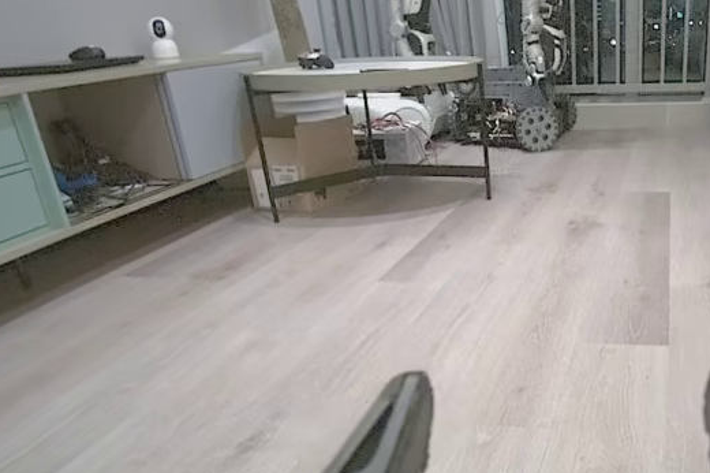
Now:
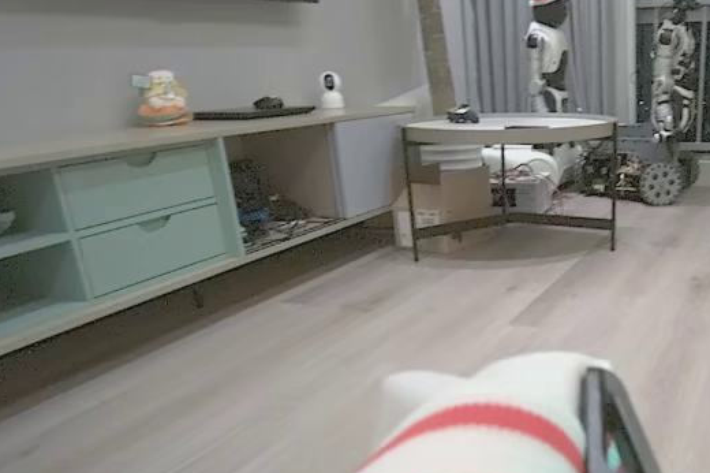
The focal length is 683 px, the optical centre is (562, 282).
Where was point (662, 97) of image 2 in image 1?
[532, 37]
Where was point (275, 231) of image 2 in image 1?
[106, 198]
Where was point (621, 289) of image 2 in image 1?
[497, 237]
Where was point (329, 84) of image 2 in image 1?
[159, 30]
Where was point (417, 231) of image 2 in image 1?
[274, 189]
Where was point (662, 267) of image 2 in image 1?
[539, 213]
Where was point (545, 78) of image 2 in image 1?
[407, 20]
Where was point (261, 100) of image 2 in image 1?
[78, 51]
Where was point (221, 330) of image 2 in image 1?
[53, 311]
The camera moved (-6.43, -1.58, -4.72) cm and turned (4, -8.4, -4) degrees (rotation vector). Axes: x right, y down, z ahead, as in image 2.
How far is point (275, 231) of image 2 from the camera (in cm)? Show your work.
Match in image 1: (106, 198)
Lens distortion: small
Without the rotation = (106, 198) rotated by (-4, 8.4, 4) degrees = (246, 225)
Parallax in x = 246 - 275 = -29 px
Pixels from centre = 246 - 562 = -316 px
Depth = (focal length * move right - pixels from centre * move ahead) / parallax = (683 * (-6.43) - (-316) * (-4.72)) / (-29) = (-4391.69 - 1491.52) / (-29) = -5883.21 / (-29) = 202.9 cm
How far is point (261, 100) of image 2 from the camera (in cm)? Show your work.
Match in image 1: (78, 51)
Lens distortion: too large to triangulate
Depth ~ 223.7 cm
